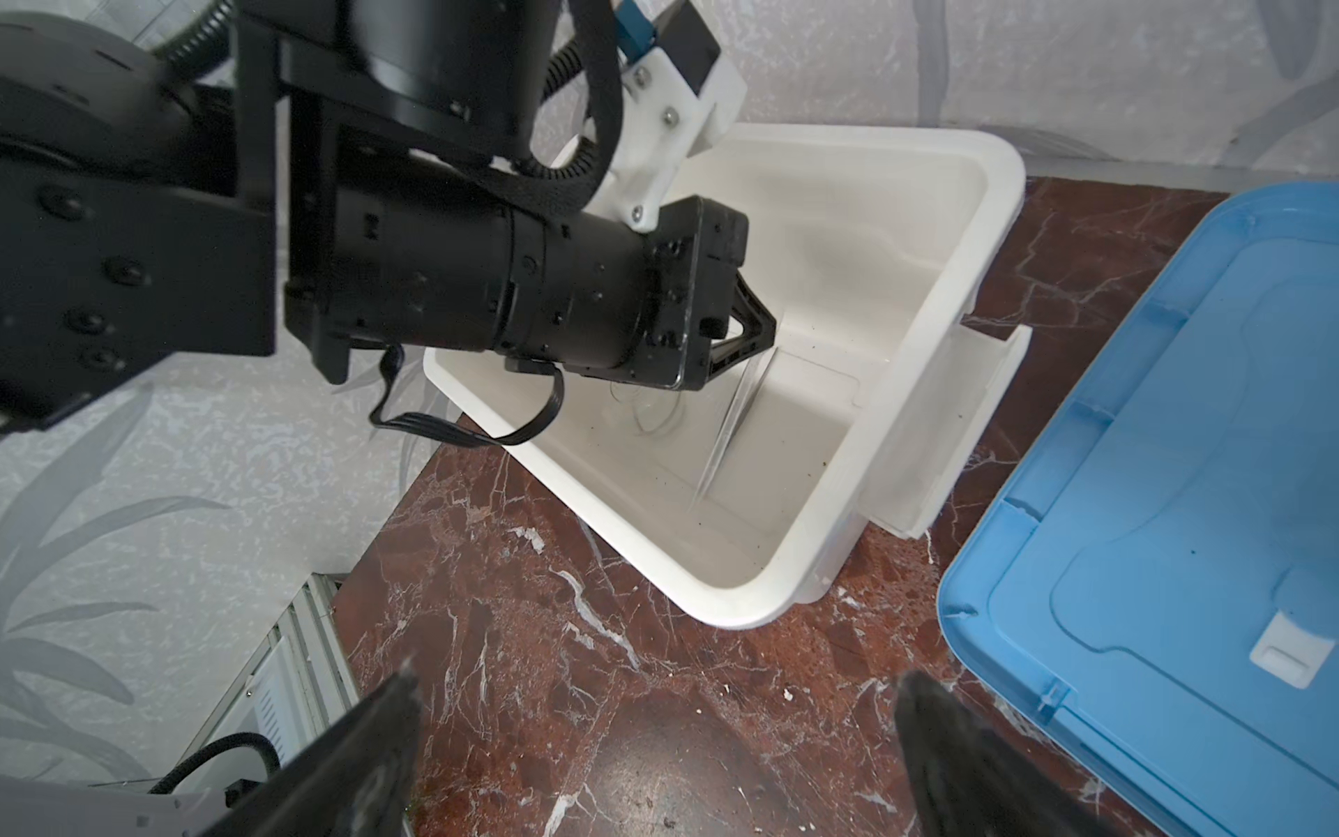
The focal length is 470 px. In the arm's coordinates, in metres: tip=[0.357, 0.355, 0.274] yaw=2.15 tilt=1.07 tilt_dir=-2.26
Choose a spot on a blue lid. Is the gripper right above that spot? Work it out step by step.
Blue lid: pixel (1155, 533)
Where the gripper would land: (850, 705)
Gap right in the picture ≈ 0.174 m
Gap up in the picture ≈ 0.074 m
Picture right, in the arm's axes = (cos(yaw), sin(yaw)) = (cos(2.15), sin(2.15)) = (-0.547, 0.837)
Picture up, in the arm's axes = (-sin(yaw), cos(yaw)) = (-0.837, -0.547)
Move = gap right × picture right + gap up × picture up = 0.174 × (-0.547, 0.837) + 0.074 × (-0.837, -0.547) = (-0.157, 0.105) m
Target = tip + move = (0.357, 0.355) + (-0.157, 0.105) = (0.200, 0.460) m
Distance to move = √((-0.157)² + 0.105²) = 0.189 m
Lined up (within 0.02 m)? 0.189 ≥ 0.02, so no
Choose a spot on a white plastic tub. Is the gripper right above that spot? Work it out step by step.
White plastic tub: pixel (881, 210)
Where the gripper would land: (850, 705)
Gap right in the picture ≈ 0.083 m
Gap up in the picture ≈ 0.217 m
Picture right, in the arm's axes = (cos(yaw), sin(yaw)) = (cos(2.15), sin(2.15)) = (-0.547, 0.837)
Picture up, in the arm's axes = (-sin(yaw), cos(yaw)) = (-0.837, -0.547)
Move = gap right × picture right + gap up × picture up = 0.083 × (-0.547, 0.837) + 0.217 × (-0.837, -0.547) = (-0.227, -0.049) m
Target = tip + move = (0.357, 0.355) + (-0.227, -0.049) = (0.130, 0.306) m
Distance to move = √((-0.227)² + (-0.049)²) = 0.232 m
Lined up (within 0.02 m)? 0.232 ≥ 0.02, so no
